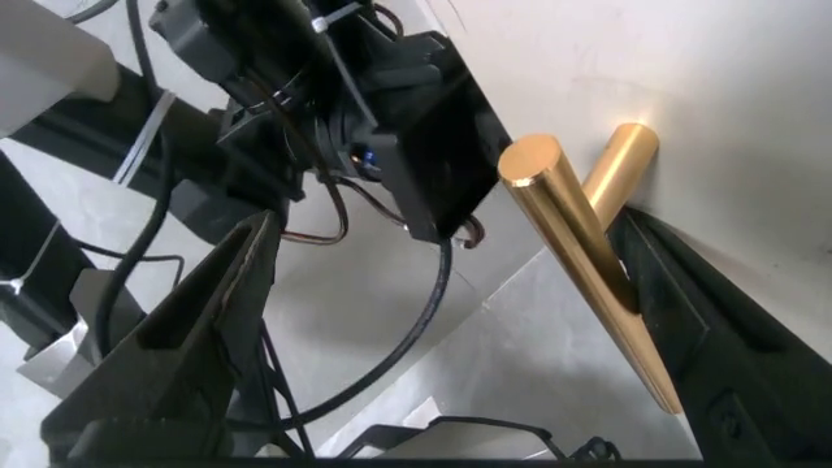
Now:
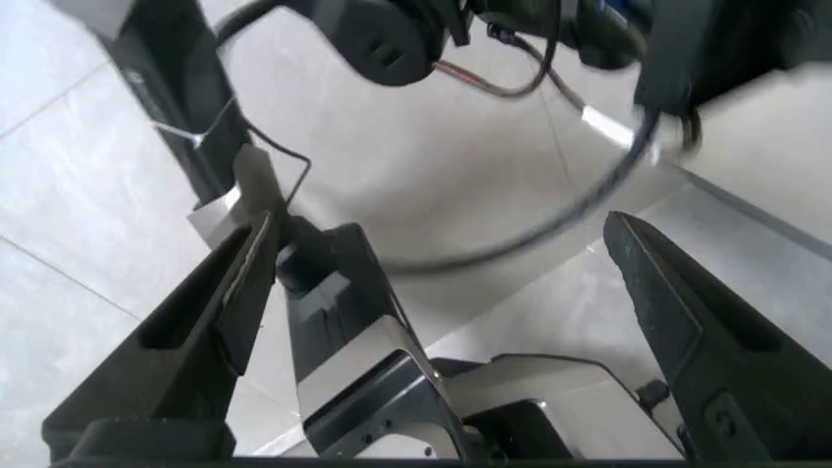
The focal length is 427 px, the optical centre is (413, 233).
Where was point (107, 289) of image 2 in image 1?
[20, 393]
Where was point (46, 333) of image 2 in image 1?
out of view
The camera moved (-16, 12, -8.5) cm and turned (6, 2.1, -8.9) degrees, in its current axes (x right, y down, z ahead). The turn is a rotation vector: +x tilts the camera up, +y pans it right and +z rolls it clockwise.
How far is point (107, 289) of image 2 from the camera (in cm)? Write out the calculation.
Match in image 1: (20, 393)
Lens distortion: small
With the camera's turn undone = (20, 393) rotated by (-6, -2.1, 8.9) degrees = (-52, 383)
Shift in x = -52 - 107 = -159 px
Pixels from centre = -52 - 413 = -465 px
Depth = (focal length * move right - pixels from centre * move ahead) / shift = (427 * (-16) - (-465) * (-8.5)) / (-159) = (-6832 - 3952.5) / (-159) = -10784.5 / (-159) = 67.8 cm
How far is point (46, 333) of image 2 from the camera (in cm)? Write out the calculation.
Match in image 1: out of view, so can't triangulate
Depth by eye ≈ 69.9 cm
